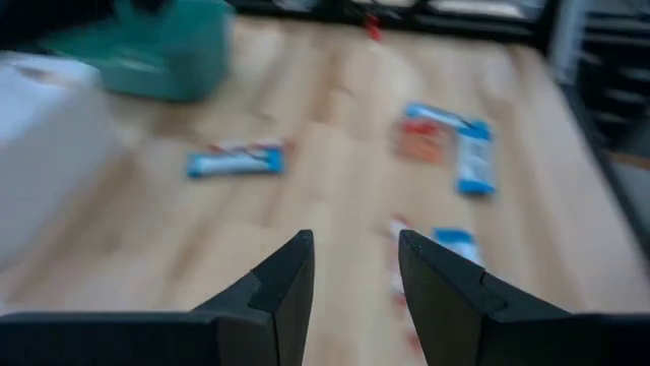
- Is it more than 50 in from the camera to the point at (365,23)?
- no
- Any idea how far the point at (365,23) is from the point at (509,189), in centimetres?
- About 39.6 cm, straight-line.
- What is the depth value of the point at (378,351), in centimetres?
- I'd estimate 22.6 cm.
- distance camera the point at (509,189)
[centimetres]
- 32.7 cm.
